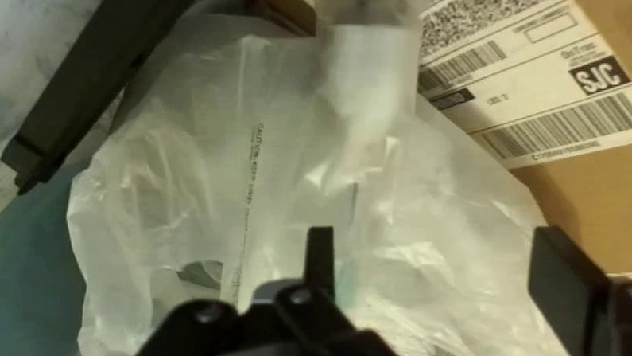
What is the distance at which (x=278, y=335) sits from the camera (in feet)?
0.39

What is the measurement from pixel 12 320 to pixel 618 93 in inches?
13.86

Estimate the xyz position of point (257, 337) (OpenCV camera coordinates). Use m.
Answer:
(-0.012, 0.032, 0.118)

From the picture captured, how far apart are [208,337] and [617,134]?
247 millimetres

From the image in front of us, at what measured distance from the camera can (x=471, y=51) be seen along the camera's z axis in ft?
0.89

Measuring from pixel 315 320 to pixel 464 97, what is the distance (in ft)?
0.69

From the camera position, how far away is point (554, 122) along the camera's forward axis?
11.46 inches

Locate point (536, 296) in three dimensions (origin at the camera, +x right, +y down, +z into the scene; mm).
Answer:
(62, 33, 161)

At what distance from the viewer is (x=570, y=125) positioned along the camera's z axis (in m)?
0.29

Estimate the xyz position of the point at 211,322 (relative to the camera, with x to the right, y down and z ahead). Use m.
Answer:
(-0.020, 0.028, 0.113)

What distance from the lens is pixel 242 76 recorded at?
0.29 metres

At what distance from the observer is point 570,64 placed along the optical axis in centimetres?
25.7

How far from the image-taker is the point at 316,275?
0.445 feet

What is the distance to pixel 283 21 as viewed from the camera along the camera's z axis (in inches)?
12.01

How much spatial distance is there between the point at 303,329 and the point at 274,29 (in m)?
0.21

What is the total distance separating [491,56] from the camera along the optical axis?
0.881 ft
